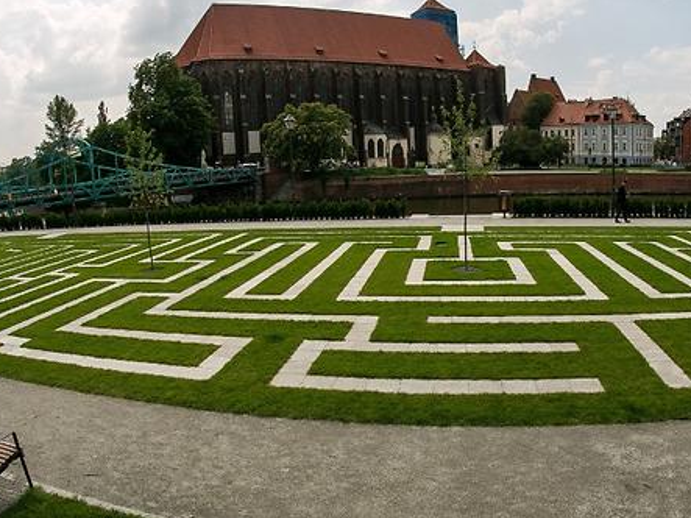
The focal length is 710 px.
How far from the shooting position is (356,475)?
8.85 meters

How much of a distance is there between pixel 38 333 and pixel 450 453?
11.9 m

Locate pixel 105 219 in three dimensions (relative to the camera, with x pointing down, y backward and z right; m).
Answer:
(-2.80, -50.86, -16.83)

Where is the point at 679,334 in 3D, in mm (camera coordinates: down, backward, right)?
(1596, -14637, 7058)

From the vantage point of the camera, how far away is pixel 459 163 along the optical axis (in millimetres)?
25651

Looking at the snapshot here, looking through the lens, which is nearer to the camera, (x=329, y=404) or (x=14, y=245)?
(x=329, y=404)

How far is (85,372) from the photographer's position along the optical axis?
45.3ft

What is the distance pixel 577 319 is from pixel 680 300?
370 cm

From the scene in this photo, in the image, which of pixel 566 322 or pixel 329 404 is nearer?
pixel 329 404

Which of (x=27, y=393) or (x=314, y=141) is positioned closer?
(x=27, y=393)

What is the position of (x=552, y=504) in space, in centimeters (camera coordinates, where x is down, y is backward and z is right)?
(277, -788, 235)

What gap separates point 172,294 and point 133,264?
24.7 ft

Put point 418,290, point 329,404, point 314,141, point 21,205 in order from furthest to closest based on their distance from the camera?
point 21,205 > point 314,141 > point 418,290 > point 329,404

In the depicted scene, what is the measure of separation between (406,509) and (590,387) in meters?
5.06

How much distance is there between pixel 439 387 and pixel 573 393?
2.19m

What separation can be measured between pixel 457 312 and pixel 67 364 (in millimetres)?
8671

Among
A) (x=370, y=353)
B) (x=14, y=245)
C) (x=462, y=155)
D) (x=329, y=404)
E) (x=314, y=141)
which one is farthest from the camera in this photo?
(x=314, y=141)

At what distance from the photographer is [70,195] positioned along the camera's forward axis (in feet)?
204

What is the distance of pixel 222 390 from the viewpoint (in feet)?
40.1

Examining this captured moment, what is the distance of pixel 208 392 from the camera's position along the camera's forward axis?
1217cm

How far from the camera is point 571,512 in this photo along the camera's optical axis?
7.70 meters

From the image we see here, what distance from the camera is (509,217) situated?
42.2 m

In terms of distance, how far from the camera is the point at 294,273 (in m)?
23.8
